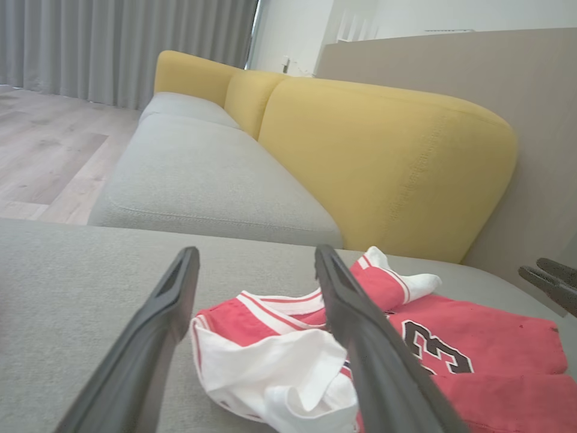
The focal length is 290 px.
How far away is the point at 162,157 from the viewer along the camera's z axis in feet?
2.410

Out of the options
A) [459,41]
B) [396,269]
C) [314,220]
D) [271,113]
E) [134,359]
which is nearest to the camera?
[134,359]

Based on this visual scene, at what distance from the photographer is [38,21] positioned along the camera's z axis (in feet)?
8.391

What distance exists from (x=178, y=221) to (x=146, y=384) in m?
0.522

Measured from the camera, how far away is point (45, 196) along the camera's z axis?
1.048 metres

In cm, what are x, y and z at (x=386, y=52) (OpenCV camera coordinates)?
(39.5, -67.1, 126.3)

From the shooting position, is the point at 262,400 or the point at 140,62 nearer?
the point at 262,400

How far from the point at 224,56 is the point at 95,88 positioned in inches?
56.90

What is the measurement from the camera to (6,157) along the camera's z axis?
1.253 metres

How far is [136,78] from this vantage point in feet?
10.098

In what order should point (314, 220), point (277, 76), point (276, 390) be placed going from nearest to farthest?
point (276, 390)
point (314, 220)
point (277, 76)

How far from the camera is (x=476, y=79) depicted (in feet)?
2.918

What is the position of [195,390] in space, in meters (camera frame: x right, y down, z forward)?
(-0.069, 0.130, 0.206)

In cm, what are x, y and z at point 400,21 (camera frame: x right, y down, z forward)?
(56.9, -99.8, 158.4)

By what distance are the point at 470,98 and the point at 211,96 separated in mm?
2188

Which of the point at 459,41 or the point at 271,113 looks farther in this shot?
the point at 271,113

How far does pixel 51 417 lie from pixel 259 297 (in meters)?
0.181

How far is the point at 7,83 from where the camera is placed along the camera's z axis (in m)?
2.646

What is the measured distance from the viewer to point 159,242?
1.253ft

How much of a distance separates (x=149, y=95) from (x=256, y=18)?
1440mm

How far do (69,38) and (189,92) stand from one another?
1.492 meters

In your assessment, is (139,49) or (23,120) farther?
(139,49)

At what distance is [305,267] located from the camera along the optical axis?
41.6 centimetres
